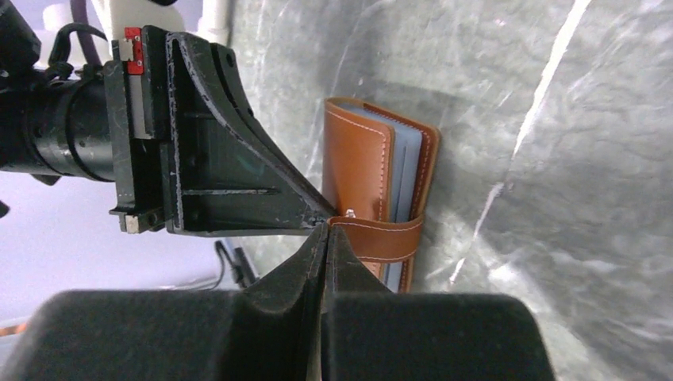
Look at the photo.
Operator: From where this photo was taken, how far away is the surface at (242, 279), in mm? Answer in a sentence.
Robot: The range from the camera to the surface at (242, 279) is 508mm.
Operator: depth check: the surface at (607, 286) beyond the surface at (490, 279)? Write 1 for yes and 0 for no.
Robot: 0
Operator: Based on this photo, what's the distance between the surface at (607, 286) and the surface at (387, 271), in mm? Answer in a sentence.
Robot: In the real scene, the surface at (607, 286) and the surface at (387, 271) are separated by 87mm, point to point.
